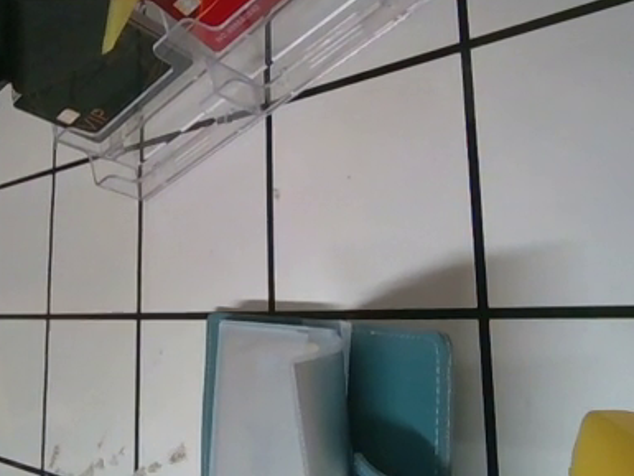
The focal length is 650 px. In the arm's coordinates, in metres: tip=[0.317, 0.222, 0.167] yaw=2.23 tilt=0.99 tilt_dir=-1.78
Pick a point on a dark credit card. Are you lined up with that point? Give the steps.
Dark credit card: at (94, 88)
Going straight down, the gripper lands at: (603, 396)
Offset right in the picture ≈ -0.197 m
Offset up in the picture ≈ 0.148 m
Picture right, in the arm's axes = (cos(yaw), sin(yaw)) = (cos(2.23), sin(2.23)) = (-0.612, 0.790)
Picture up, in the arm's axes = (-sin(yaw), cos(yaw)) = (-0.790, -0.612)
Move = offset right × picture right + offset up × picture up = -0.197 × (-0.612, 0.790) + 0.148 × (-0.790, -0.612) = (0.004, -0.246) m
Target = tip + move = (0.317, 0.222) + (0.004, -0.246) = (0.321, -0.024) m
Distance to move = √(0.004² + (-0.246)²) = 0.246 m
Lined up (within 0.02 m)? 0.246 ≥ 0.02, so no
